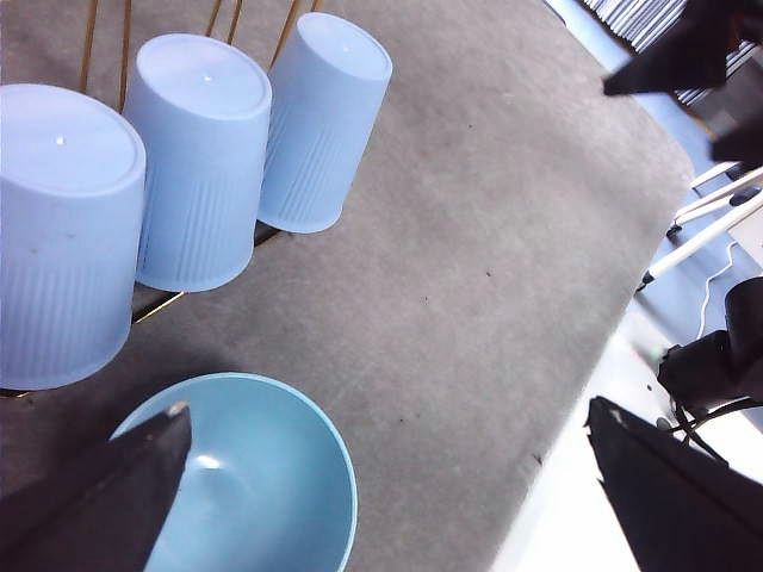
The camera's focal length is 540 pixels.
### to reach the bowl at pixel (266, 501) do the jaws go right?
Nope

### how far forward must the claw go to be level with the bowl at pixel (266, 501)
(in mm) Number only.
131

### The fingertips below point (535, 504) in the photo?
Nope

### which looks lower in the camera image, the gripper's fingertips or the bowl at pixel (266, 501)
The bowl at pixel (266, 501)

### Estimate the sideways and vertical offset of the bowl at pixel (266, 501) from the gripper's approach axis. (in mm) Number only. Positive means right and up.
-68, -142

